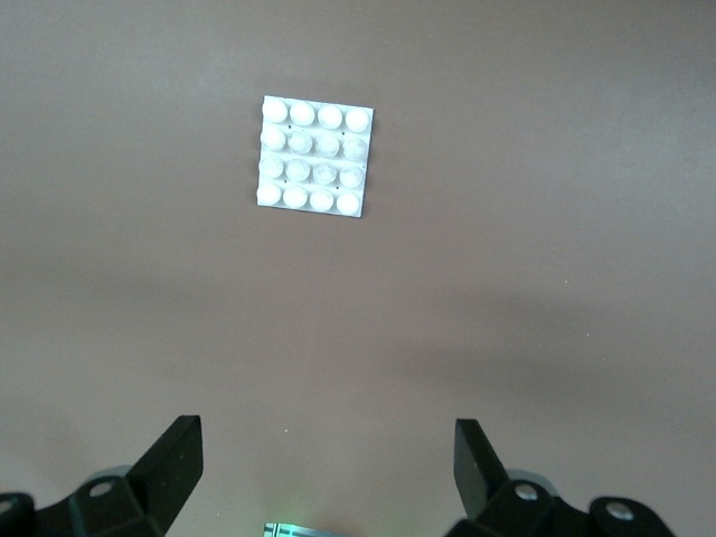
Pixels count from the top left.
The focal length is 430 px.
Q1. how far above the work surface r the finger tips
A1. The tips are 39.0 cm up.

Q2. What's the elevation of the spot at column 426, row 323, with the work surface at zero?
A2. It's 0.0 cm up.

